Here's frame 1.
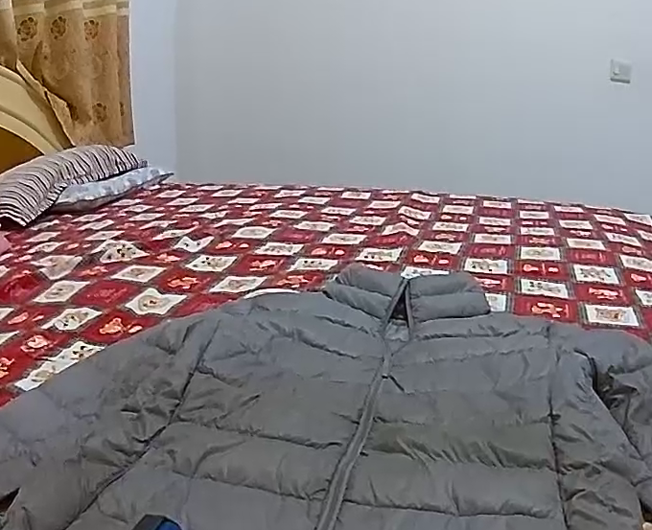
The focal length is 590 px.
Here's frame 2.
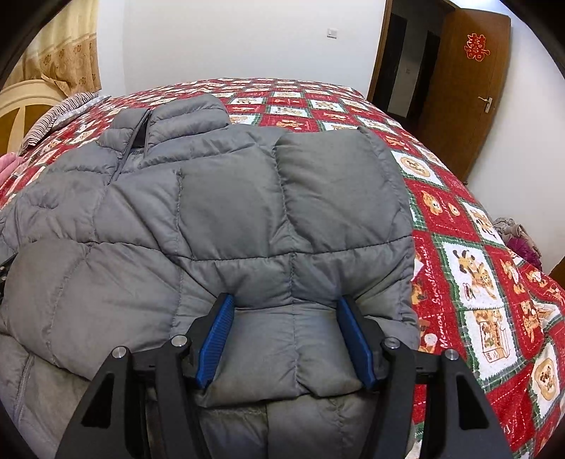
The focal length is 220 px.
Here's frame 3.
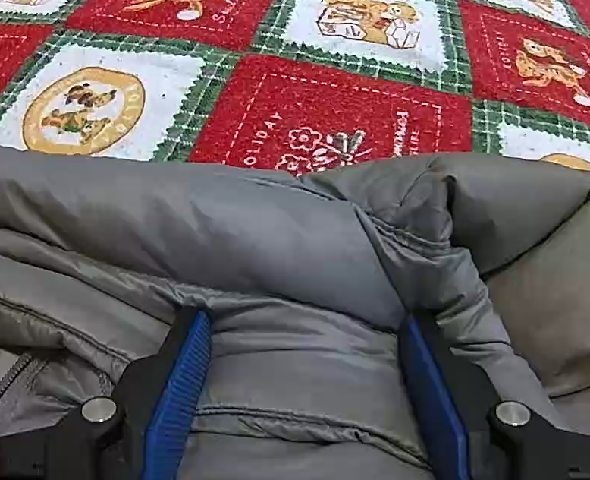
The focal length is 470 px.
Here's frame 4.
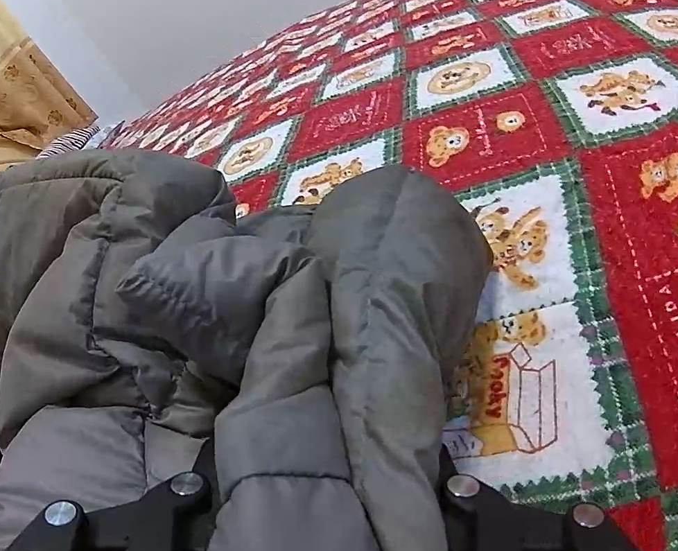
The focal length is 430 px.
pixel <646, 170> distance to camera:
143 millimetres
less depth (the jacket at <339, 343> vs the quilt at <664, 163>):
The jacket
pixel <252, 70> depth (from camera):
770 millimetres
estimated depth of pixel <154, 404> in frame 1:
501 millimetres
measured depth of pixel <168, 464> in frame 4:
107 millimetres
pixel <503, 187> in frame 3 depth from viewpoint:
109 millimetres
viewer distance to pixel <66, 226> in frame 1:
1410 millimetres
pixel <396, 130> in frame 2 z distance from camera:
397 millimetres
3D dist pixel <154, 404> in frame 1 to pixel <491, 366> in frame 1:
330 millimetres
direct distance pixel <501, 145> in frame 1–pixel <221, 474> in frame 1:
2212 millimetres
